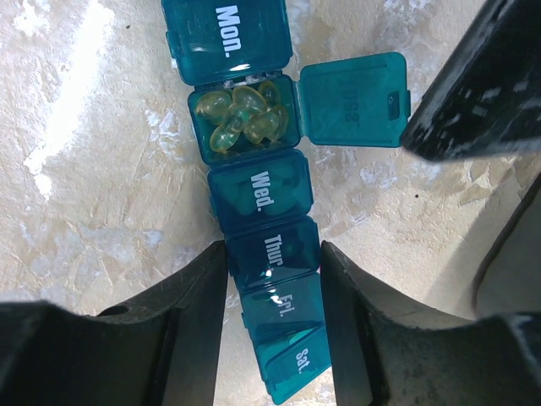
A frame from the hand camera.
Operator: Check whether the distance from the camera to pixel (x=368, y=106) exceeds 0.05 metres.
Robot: yep
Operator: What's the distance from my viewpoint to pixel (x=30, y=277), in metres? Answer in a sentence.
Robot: Seen from the camera, pixel (x=30, y=277) lies at a depth of 0.141 metres.
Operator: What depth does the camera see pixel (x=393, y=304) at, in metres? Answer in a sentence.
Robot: Relative to the camera, pixel (x=393, y=304) sits at a depth of 0.079 metres.
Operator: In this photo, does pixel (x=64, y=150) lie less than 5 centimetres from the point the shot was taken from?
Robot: nope
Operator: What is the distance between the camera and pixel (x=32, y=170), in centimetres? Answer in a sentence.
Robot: The z-distance from the camera to pixel (x=32, y=170) is 12.8 centimetres.
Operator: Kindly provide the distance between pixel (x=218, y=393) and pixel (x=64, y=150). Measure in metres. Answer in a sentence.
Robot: The distance separating pixel (x=218, y=393) and pixel (x=64, y=150) is roughly 0.151 metres.
